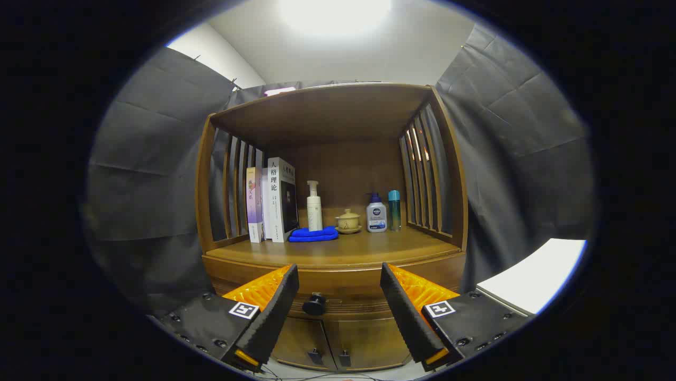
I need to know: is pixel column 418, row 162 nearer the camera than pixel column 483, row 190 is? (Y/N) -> Y
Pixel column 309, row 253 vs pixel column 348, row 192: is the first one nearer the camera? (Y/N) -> Y
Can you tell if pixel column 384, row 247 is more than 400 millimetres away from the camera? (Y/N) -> N
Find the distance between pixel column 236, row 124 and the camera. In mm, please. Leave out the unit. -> 384
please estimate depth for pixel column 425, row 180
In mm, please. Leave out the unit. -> 401
